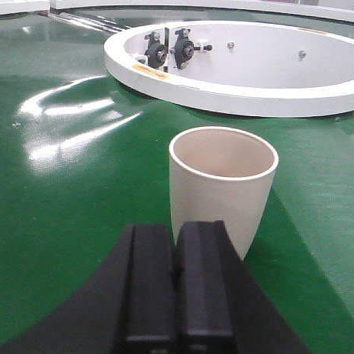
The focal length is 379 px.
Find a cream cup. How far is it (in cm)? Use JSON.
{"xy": [221, 185], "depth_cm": 24.5}
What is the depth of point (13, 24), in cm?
105.7
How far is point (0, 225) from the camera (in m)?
0.338
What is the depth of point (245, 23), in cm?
106.4
